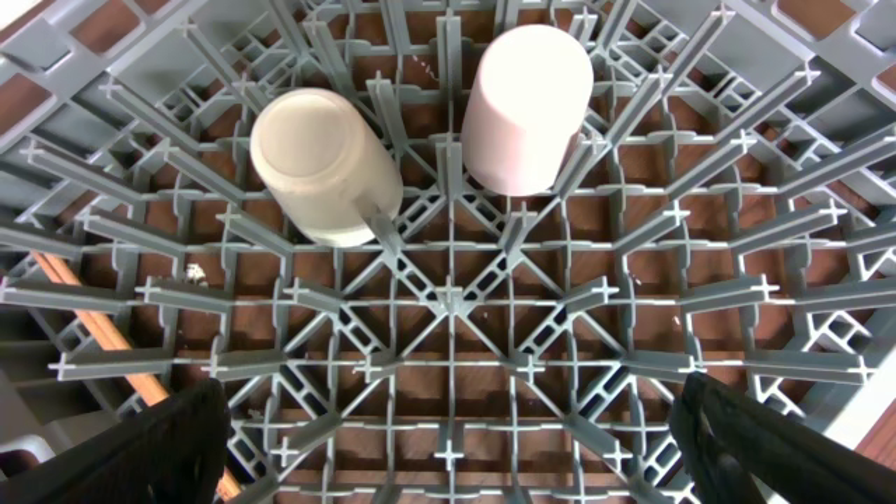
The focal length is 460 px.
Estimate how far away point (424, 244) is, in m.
0.302
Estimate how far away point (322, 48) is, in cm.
26.8
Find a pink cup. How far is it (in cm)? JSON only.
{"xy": [534, 84], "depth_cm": 22.6}
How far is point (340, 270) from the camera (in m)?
0.303
